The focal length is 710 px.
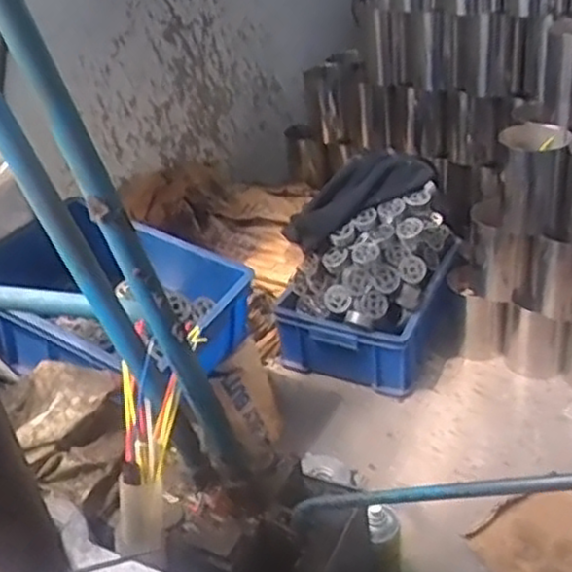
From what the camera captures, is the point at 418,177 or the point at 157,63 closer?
the point at 418,177

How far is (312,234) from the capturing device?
1.339m

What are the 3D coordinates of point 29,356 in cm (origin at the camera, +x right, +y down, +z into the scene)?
(-40.7, 11.2, 114.0)

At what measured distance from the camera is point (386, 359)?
4.442 ft

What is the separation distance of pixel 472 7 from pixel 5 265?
40.14 inches

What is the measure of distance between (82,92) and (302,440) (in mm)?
819

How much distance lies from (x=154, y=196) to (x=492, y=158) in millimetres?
773

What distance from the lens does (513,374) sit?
1.407 meters

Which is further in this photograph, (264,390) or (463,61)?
(463,61)

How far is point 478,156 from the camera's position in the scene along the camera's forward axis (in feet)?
5.449

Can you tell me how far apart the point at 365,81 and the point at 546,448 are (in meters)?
0.879

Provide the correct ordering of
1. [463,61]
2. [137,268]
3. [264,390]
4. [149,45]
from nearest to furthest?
1. [137,268]
2. [264,390]
3. [463,61]
4. [149,45]

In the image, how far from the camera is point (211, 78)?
6.079 feet

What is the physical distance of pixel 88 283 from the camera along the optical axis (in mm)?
656

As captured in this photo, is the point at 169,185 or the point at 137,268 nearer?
the point at 137,268

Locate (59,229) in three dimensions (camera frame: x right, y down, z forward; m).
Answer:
(-0.199, -0.050, 0.629)

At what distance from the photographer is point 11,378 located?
112.8cm

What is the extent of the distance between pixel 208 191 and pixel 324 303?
533 mm

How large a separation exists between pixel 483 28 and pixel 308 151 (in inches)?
23.15

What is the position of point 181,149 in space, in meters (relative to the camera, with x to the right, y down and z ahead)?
(-0.259, -0.338, 1.753)

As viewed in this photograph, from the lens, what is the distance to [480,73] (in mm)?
1420

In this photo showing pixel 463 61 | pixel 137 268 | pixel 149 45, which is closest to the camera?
pixel 137 268

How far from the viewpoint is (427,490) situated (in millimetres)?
587
